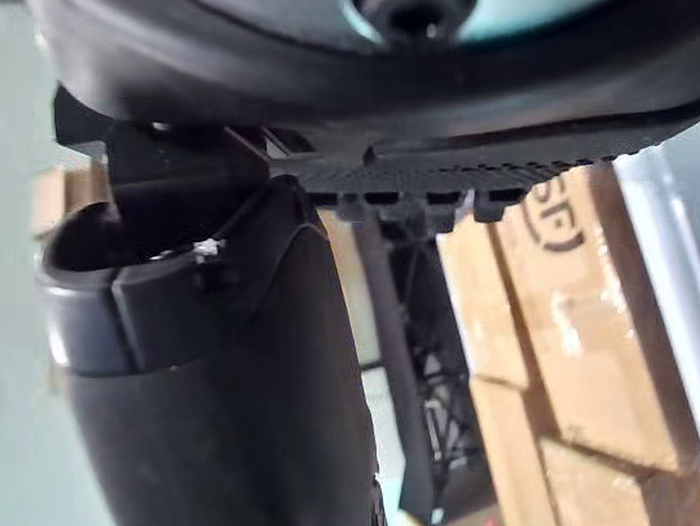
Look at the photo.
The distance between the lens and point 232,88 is 0.050 meters.
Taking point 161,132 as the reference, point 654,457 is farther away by 0.229 meters.
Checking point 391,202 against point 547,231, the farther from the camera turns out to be point 547,231.
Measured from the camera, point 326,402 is 0.070 meters away.
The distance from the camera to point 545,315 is 0.347 meters.
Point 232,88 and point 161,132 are 0.016 meters apart.
